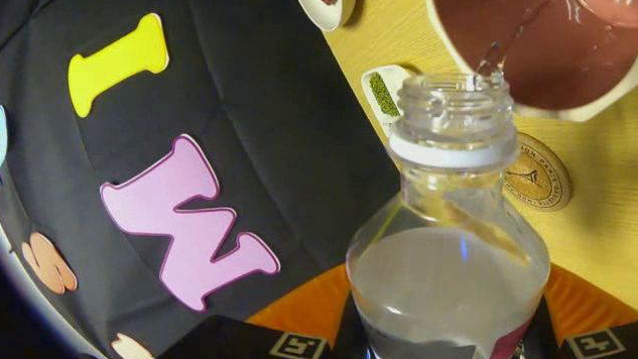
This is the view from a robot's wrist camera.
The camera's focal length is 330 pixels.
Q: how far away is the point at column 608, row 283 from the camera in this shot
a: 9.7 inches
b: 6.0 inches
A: a
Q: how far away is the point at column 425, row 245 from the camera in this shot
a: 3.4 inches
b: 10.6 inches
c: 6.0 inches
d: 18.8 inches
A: a
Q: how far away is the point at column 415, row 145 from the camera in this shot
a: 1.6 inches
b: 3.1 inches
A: b
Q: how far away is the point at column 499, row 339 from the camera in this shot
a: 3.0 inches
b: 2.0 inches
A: a
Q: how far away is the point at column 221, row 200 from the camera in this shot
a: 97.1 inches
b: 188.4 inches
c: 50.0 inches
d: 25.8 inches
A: d
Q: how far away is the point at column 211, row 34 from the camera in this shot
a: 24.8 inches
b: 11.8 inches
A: a
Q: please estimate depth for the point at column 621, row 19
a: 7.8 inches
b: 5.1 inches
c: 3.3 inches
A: c
